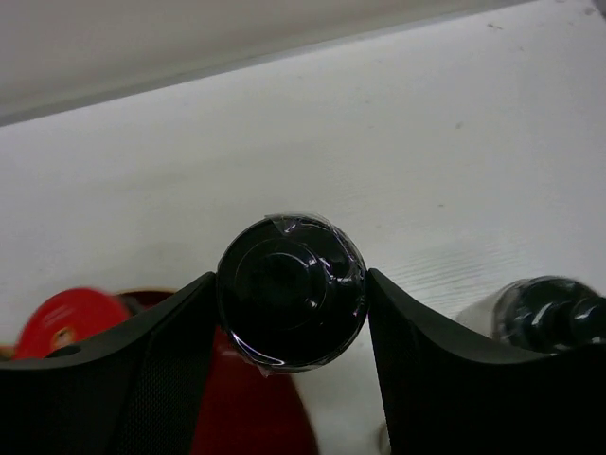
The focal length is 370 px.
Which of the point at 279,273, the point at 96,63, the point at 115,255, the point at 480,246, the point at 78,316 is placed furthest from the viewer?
the point at 96,63

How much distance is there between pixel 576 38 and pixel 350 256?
43.8 cm

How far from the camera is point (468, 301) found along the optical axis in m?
0.31

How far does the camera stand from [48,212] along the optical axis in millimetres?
399

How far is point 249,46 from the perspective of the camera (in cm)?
44.8

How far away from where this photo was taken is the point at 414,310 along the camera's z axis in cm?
9.9

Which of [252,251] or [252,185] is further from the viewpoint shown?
[252,185]

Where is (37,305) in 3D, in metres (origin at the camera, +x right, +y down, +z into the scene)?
(-0.263, 0.073, 0.362)

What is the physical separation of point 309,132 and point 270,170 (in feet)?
0.19

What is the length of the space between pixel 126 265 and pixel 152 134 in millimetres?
154

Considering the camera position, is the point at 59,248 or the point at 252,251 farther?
the point at 59,248

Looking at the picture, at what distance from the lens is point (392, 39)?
42.6 centimetres

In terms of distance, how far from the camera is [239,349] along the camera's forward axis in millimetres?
127

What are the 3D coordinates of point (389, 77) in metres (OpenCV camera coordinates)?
(0.093, -0.168, 0.407)

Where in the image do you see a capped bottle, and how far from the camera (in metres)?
(291, 289), 0.125 metres

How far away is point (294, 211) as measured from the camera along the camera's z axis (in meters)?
0.36

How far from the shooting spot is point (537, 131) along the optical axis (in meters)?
0.36

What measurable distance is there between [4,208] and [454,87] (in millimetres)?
509
